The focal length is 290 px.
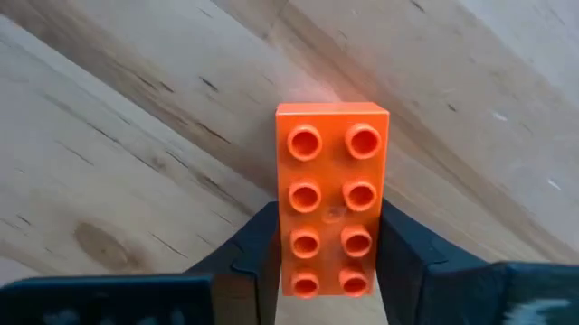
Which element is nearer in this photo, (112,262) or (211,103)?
(211,103)

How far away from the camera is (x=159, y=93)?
10.0 centimetres

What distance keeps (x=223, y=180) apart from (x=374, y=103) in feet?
0.199

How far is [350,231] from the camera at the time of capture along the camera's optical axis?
0.286 feet

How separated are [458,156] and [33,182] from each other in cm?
16.2

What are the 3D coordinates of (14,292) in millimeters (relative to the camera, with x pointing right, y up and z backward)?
(-34, -16, -35)

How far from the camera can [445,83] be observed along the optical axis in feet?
0.307

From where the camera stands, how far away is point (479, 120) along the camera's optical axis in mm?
97

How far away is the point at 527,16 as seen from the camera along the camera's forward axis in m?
0.086

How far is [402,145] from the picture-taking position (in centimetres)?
10.1

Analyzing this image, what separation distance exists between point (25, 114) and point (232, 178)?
7.9 centimetres

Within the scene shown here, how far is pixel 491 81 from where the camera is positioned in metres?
0.093

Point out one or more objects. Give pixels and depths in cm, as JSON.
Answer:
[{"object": "orange brick", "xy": [330, 212], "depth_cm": 8.8}]

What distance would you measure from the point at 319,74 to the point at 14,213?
13.7 cm

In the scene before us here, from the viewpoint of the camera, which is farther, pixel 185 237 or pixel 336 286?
pixel 185 237

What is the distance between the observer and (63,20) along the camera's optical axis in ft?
0.309

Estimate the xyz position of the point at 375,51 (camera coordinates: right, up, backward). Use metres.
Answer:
(0.025, 0.035, -0.092)
